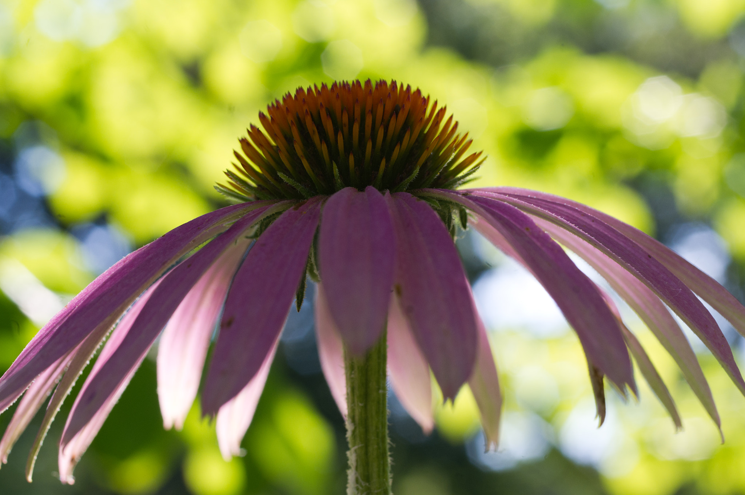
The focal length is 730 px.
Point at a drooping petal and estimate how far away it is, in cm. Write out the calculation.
Location: (151, 323)
Endpoints: (62, 443), (265, 206)
Size in the image = sqrt((265 - 62)^2 + (443 - 206)^2) = 312 px
Real size: about 3.8 cm
Distance = focal length * real size / size in the image = 730 * 3.8 / 312 = 8.9 cm
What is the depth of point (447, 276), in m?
0.085
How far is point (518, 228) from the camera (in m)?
0.096
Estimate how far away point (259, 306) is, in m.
0.083
